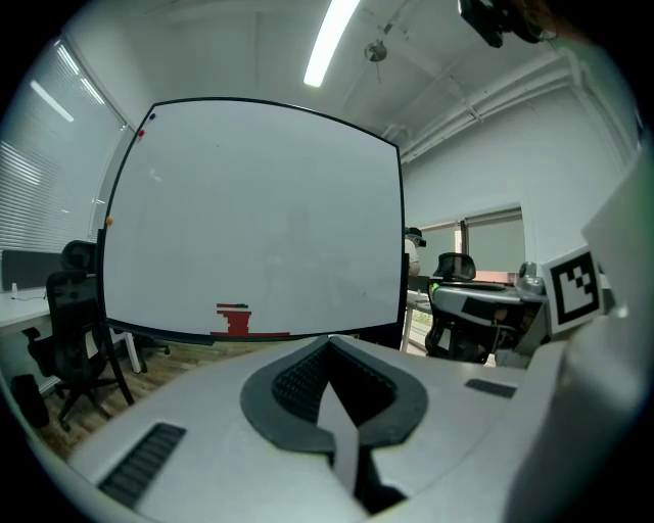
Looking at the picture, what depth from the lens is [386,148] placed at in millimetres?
636

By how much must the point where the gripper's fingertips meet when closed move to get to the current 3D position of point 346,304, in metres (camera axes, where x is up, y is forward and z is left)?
(-0.105, 0.434, -0.065)

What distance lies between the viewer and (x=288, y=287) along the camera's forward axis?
0.473m

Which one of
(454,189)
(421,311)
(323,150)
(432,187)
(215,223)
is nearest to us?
(215,223)

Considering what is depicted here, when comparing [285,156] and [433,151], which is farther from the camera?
[433,151]

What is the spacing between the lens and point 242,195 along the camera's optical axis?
419mm

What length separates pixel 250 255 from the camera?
0.433 metres

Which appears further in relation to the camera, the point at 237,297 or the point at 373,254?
the point at 373,254

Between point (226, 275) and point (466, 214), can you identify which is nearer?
point (226, 275)

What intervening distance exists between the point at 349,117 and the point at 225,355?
13.549 ft

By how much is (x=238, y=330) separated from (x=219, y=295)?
0.122 metres

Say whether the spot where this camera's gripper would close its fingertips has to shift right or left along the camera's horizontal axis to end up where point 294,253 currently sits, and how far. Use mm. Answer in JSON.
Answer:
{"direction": "left", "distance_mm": 108}

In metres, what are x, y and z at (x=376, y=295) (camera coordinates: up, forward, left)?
(-0.137, 0.591, -0.198)

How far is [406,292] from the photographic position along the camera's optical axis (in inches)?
25.59

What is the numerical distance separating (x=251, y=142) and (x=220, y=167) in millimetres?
140

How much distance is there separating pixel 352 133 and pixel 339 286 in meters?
0.664

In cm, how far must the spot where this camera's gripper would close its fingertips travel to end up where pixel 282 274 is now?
38.5

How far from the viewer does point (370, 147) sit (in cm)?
59.9

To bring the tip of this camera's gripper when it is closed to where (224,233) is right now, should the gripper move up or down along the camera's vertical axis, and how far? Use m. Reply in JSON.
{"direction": "up", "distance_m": 0.136}

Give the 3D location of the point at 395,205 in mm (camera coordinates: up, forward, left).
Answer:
(250, 638, -311)

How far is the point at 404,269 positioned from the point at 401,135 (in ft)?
8.456

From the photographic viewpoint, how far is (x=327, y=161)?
0.523 m

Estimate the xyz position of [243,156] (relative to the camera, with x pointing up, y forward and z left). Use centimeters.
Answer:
(34.7, 41.7, 27.4)

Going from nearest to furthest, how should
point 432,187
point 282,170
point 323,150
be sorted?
point 282,170 → point 323,150 → point 432,187

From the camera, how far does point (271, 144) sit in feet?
1.473

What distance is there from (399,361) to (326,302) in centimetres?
45.8

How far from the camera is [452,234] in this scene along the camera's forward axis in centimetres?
176.5
